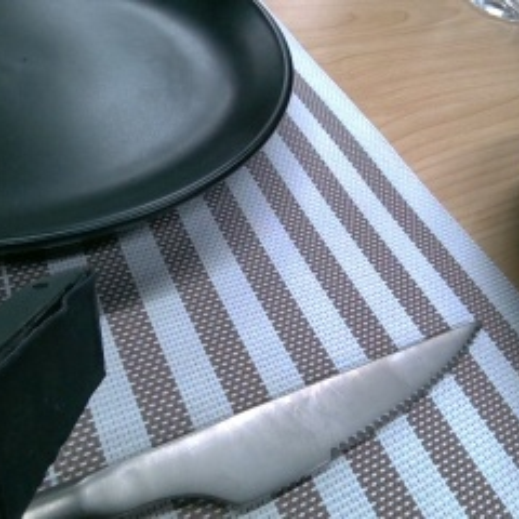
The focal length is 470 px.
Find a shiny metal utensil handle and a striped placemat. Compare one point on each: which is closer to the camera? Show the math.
Shiny metal utensil handle: pixel (241, 459), depth ≈ 12.1 cm
Striped placemat: pixel (314, 264), depth ≈ 16.5 cm
Comparison: 12.1 < 16.5
Answer: shiny metal utensil handle
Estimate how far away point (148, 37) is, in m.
0.217
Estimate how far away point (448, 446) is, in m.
0.134
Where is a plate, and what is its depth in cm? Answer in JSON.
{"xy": [27, 120], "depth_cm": 17.2}
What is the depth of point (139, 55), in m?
0.208
